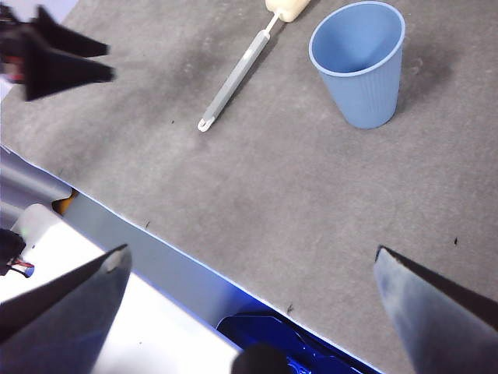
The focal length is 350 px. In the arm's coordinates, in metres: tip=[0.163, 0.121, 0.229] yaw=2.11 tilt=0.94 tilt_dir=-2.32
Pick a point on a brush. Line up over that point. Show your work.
Brush: pixel (237, 77)
Going straight down, the gripper lands at: (341, 330)
Gap right in the picture ~ -0.098 m
Gap up in the picture ~ 0.321 m
Picture right, in the arm's axes = (cos(yaw), sin(yaw)) = (cos(2.11), sin(2.11)) = (-0.513, 0.858)
Picture up, in the arm's axes = (-sin(yaw), cos(yaw)) = (-0.858, -0.513)
Move = gap right * picture right + gap up * picture up = -0.098 * (-0.513, 0.858) + 0.321 * (-0.858, -0.513) = (-0.225, -0.249) m
Target = tip + move = (0.163, 0.121) + (-0.225, -0.249) = (-0.062, -0.128) m
Distance to move = sqrt((-0.225)**2 + (-0.249)**2) = 0.336 m
Lined up before the move (within 0.02 m)? 0.336 >= 0.02, so no
